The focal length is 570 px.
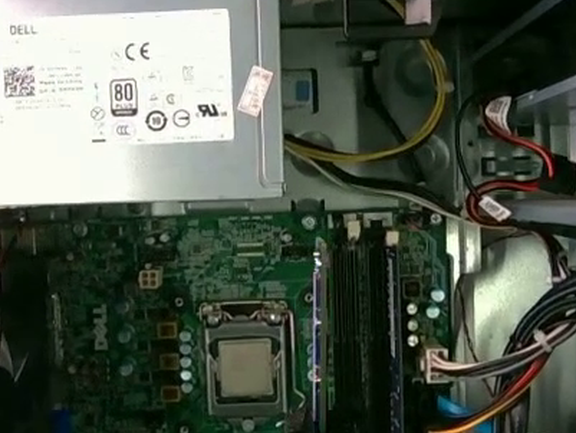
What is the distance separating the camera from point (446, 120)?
0.34 m

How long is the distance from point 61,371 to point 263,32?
24.2cm

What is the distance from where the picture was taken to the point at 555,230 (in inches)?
10.52

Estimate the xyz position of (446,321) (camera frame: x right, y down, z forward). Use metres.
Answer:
(0.091, 0.060, 0.329)

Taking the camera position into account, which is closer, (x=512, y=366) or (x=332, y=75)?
(x=512, y=366)

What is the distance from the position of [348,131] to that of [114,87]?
17.8 cm

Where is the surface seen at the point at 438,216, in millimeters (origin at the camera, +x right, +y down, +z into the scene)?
(86, 0, 326)

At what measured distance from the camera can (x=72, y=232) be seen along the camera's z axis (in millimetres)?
327

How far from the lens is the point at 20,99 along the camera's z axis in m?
0.18

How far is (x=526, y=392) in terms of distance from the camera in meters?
0.28

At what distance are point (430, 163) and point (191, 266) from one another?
5.98 inches

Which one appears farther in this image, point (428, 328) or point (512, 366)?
point (428, 328)

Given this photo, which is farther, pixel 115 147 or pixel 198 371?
pixel 198 371

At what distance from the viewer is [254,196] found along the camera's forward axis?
0.19m

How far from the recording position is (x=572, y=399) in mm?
350

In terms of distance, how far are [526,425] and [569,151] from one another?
6.22 inches

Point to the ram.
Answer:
[319, 333]

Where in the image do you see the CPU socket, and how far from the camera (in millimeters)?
(247, 367), 323 millimeters

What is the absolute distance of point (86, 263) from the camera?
32.8 centimetres

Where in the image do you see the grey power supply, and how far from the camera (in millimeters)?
(86, 72), 184 millimeters
